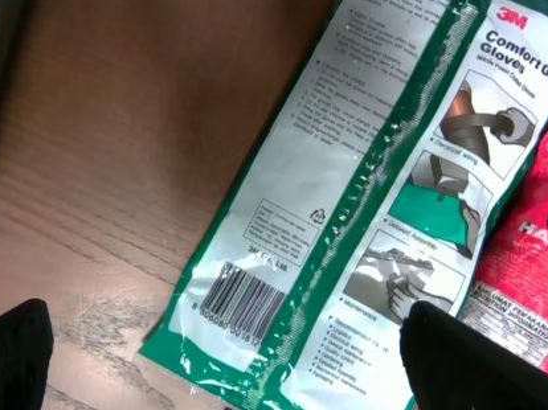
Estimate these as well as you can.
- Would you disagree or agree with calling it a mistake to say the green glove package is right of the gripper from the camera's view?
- Disagree.
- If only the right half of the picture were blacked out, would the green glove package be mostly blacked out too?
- Yes.
